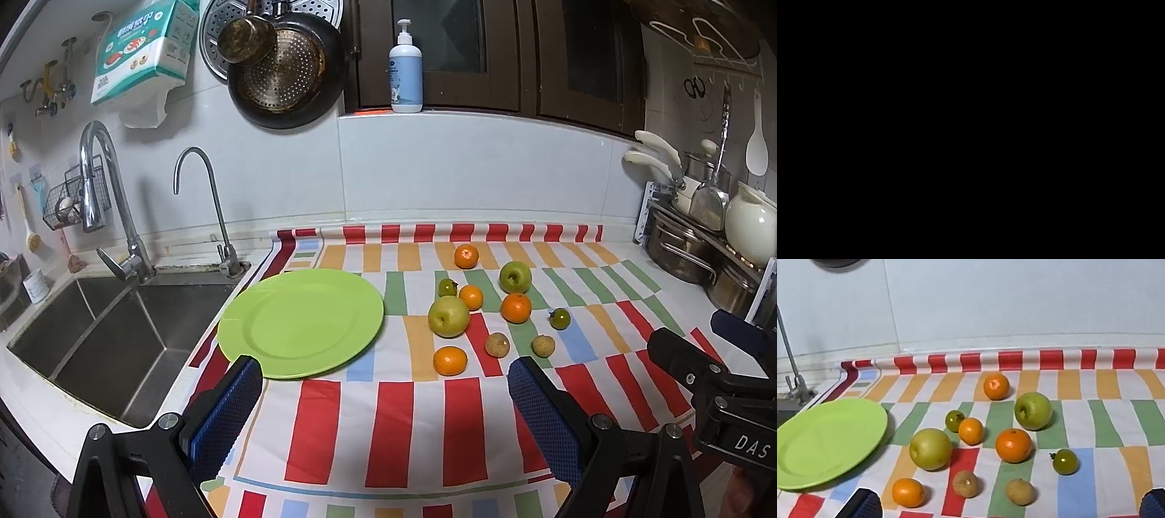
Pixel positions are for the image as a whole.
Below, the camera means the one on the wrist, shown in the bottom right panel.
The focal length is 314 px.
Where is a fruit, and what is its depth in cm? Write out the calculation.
Pixel: (931, 449)
Edges: (931, 427), (931, 471)
Size in pixels = 471 - 427 = 44 px
Real size ≈ 4.9 cm
Depth = focal length · real size / size in pixels = 314 · 4.9 / 44 = 35.0 cm
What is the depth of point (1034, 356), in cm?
56.0
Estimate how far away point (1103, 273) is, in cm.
49.9
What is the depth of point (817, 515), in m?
0.290
